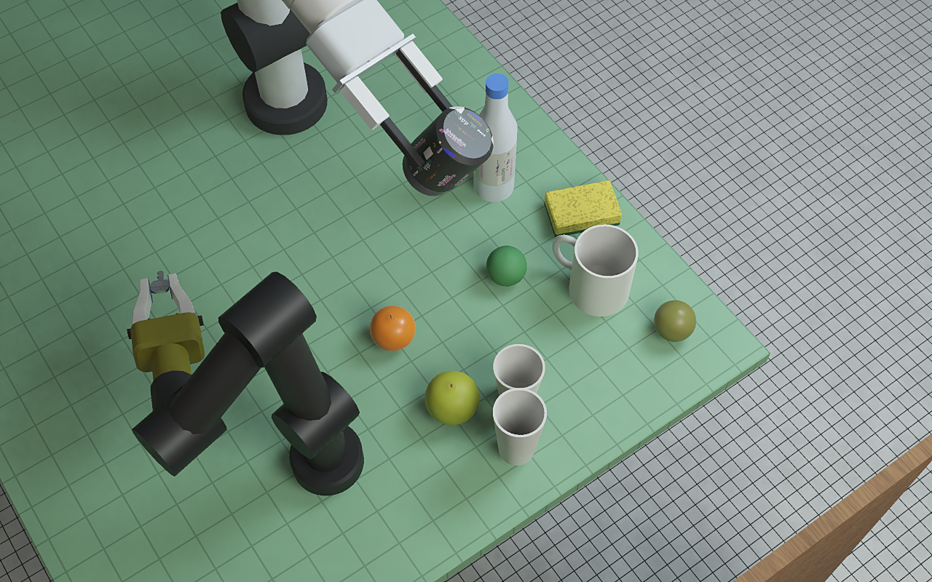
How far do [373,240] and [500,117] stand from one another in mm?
265

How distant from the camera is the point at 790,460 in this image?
7.315 ft

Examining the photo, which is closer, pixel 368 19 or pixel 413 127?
pixel 368 19

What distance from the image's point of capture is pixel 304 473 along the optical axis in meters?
1.472

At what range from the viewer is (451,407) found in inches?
58.82

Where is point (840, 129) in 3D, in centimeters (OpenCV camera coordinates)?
(83.8, -36.1, 263.2)

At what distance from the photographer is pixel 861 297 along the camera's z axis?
2411 millimetres

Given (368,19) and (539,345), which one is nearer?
(368,19)

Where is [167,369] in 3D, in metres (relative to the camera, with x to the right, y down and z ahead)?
(-0.345, 0.091, 1.363)

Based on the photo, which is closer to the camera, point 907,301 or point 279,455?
point 279,455

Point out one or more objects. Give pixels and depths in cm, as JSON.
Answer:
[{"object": "mug", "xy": [602, 260], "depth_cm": 165.2}, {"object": "sponge", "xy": [582, 208], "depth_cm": 168.5}]

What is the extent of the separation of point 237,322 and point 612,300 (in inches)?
22.69

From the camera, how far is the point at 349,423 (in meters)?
1.391

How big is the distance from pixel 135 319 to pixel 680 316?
0.701m

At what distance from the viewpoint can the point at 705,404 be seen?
2289 millimetres

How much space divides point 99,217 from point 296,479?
0.519m

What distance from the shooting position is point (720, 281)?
243.1cm

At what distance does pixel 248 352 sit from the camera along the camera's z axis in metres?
1.242
